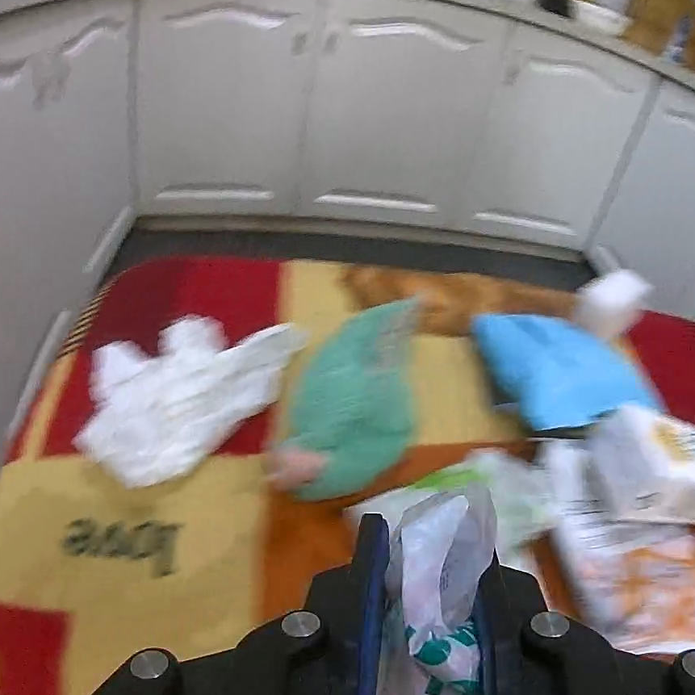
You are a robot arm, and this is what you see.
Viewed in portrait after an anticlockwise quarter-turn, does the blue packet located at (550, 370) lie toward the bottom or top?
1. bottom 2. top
2.
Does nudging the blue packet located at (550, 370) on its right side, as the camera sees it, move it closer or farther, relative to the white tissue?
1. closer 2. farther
1.
